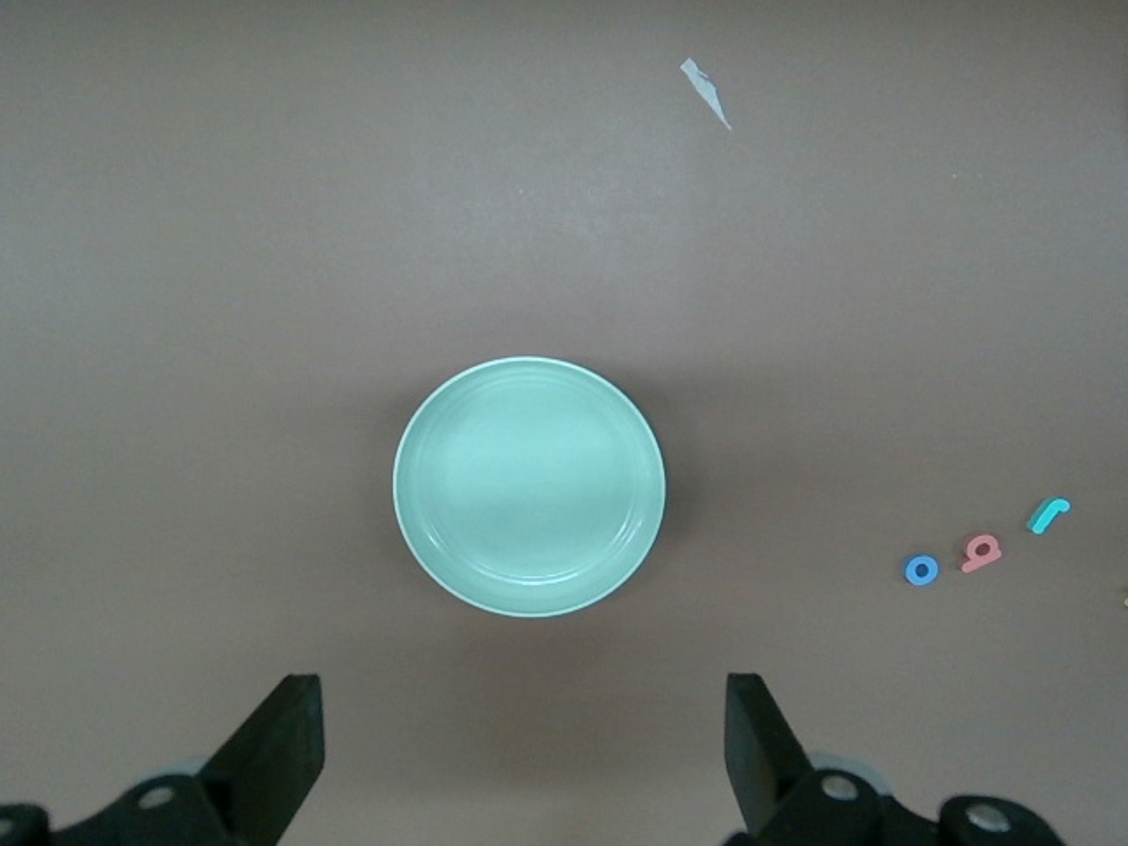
**How wide is the mint-green plate at pixel [531, 476] from the gripper's point of view, in inches? Just the number.**
7.7

**I'd like the distance from the camera to the mint-green plate at pixel [531, 476]. In inches, please. Just the number.**
20.3

